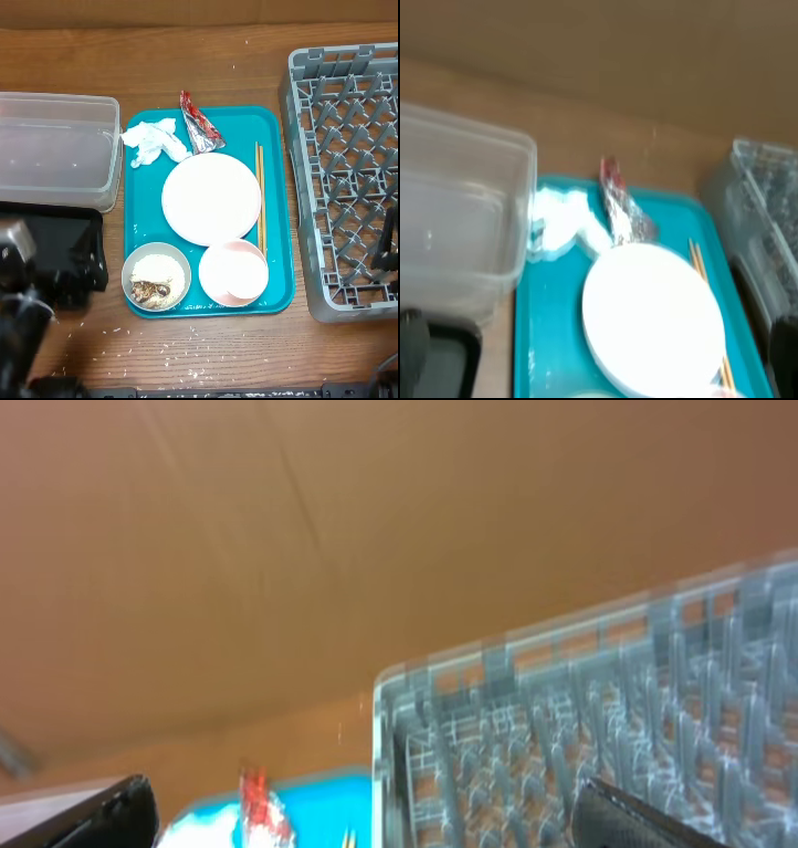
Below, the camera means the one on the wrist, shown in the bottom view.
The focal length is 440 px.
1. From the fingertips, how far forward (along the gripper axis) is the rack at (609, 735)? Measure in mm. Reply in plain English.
Looking down the gripper's axis, the fingertips are behind the rack at (609, 735) by 298 millimeters.
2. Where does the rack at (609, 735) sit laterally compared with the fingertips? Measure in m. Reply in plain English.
The side offset from the fingertips to the rack at (609, 735) works out to 0.253 meters right.
